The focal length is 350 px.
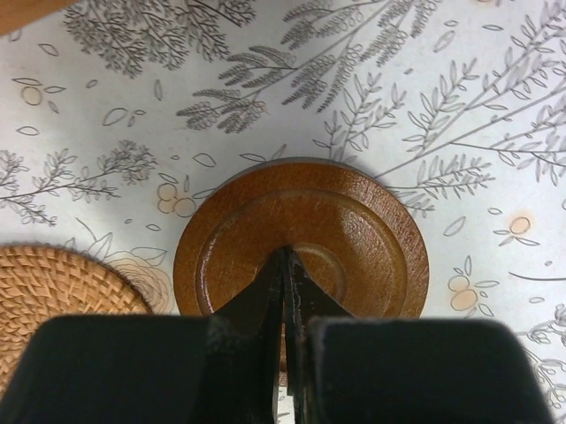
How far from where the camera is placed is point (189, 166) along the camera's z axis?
143 millimetres

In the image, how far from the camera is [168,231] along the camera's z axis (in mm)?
152

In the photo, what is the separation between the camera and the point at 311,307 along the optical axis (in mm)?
84

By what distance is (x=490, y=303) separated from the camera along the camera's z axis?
16.6 centimetres

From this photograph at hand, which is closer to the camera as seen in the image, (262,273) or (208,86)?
(262,273)

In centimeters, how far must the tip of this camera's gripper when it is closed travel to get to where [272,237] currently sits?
1.2

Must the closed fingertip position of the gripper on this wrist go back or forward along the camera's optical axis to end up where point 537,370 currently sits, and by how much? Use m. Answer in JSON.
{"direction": "forward", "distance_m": 0.030}

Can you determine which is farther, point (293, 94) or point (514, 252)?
point (514, 252)

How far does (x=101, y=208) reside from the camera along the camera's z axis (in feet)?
0.49

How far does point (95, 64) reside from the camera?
0.428 feet

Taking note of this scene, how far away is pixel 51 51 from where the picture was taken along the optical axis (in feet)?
0.42

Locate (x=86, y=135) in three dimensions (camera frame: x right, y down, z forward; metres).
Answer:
(-0.081, -0.033, 0.139)

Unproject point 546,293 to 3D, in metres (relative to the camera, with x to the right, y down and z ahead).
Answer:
(0.125, 0.037, 0.165)

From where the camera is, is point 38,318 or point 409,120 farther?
point 38,318

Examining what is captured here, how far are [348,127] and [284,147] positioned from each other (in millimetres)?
27

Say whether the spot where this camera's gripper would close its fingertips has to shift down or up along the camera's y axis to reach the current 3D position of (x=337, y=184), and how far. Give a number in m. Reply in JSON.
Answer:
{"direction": "up", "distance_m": 0.031}

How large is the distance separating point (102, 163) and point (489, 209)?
16.7 cm

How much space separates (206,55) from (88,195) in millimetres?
77

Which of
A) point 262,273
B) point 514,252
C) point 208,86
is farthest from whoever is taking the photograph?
point 514,252

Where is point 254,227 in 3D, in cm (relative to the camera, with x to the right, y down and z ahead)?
(-1.3, 0.5, 14.4)

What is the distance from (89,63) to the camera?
13.0cm

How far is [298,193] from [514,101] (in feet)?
0.31

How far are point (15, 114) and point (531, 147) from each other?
0.689ft

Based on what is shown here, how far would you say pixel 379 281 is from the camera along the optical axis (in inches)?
5.76

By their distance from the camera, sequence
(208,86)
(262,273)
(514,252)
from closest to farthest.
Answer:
(262,273)
(208,86)
(514,252)

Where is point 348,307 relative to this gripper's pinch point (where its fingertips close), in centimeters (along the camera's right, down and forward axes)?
(2.8, 2.2, 0.2)
